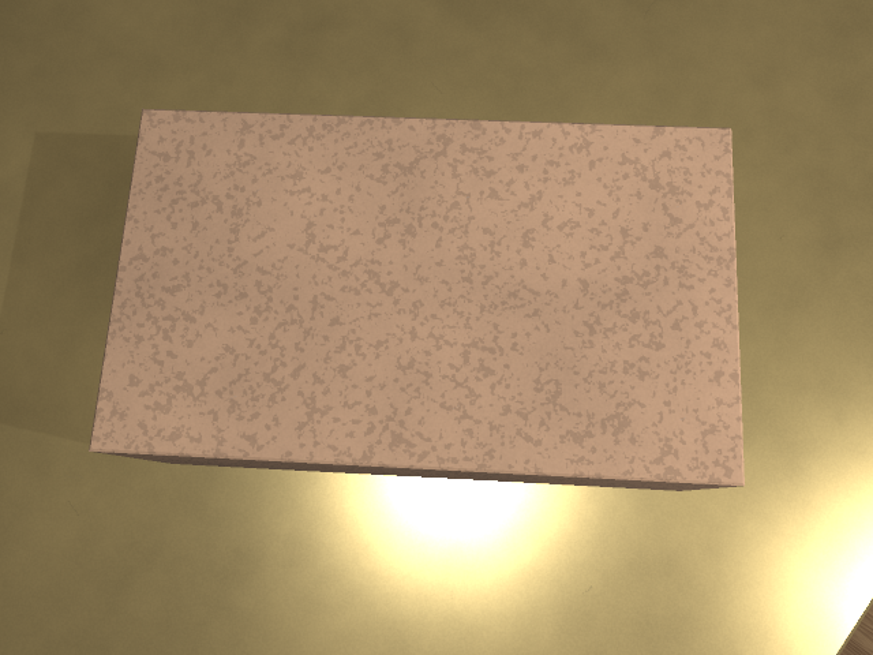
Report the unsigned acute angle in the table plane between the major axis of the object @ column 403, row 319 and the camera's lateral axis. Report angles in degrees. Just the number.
3

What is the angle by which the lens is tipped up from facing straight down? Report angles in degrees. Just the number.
13

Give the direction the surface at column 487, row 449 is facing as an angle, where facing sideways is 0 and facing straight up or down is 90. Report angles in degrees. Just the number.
90

